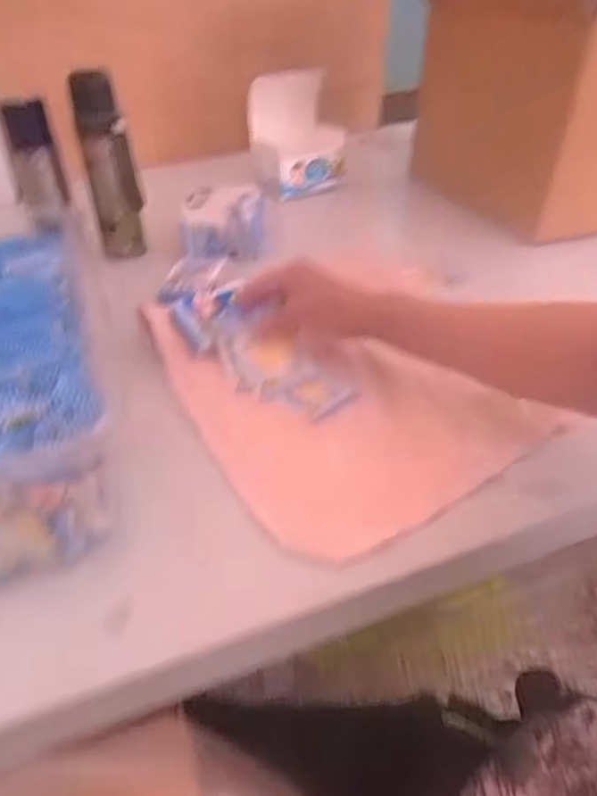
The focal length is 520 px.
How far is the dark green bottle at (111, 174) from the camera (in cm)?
75.2
